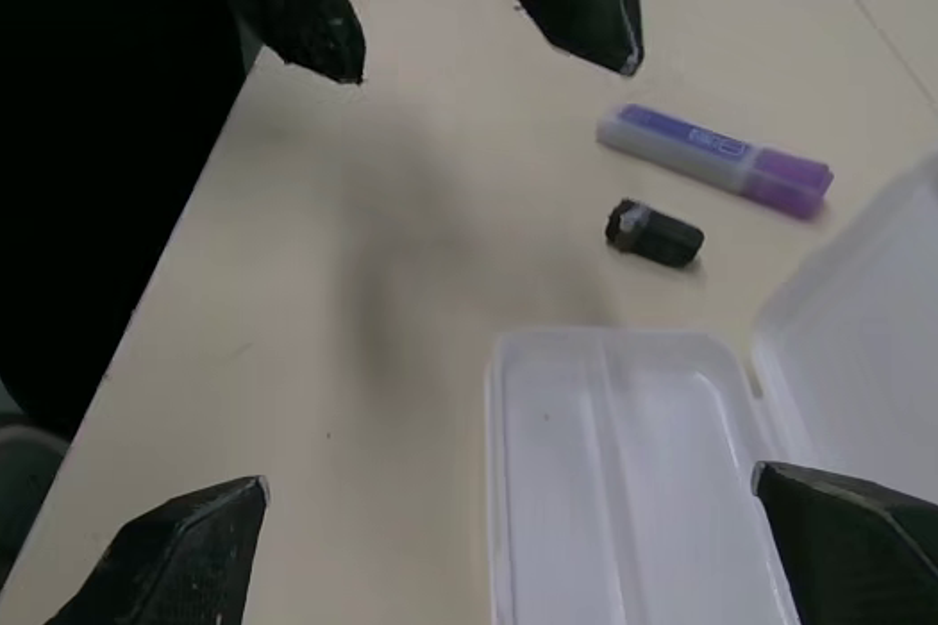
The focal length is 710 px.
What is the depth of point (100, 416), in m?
0.236
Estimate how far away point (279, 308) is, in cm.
26.9
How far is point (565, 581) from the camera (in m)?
0.203
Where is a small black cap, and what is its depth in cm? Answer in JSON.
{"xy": [656, 231], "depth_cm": 28.8}
